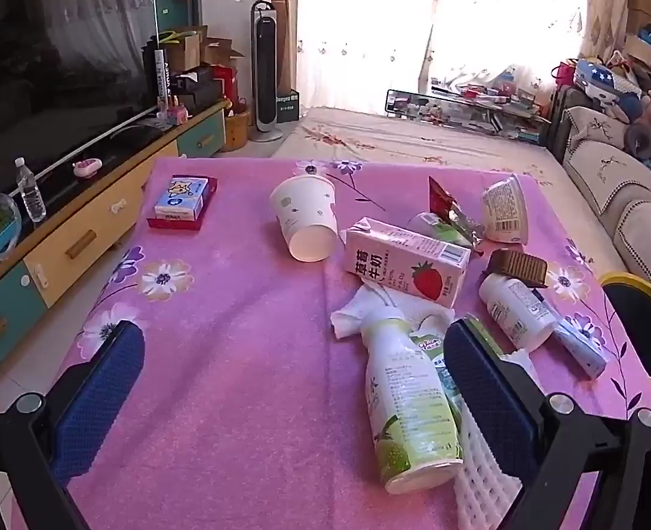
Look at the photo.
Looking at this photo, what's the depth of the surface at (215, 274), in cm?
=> Approximately 37.9 centimeters.
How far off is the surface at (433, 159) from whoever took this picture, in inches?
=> About 74.6 inches.
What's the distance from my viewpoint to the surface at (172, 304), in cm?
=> It's 34.2 centimeters away.
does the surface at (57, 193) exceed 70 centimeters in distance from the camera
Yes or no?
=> Yes
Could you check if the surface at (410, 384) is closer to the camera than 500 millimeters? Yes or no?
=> Yes
